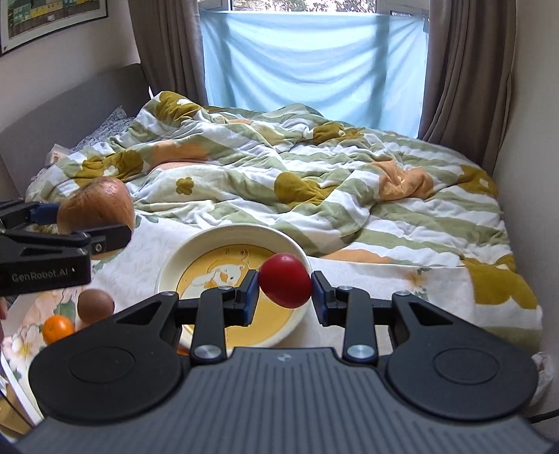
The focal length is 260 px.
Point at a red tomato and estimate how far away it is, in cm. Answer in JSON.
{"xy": [284, 279], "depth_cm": 13.1}
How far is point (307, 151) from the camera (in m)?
1.006
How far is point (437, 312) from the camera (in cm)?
7.3
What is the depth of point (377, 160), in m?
0.874
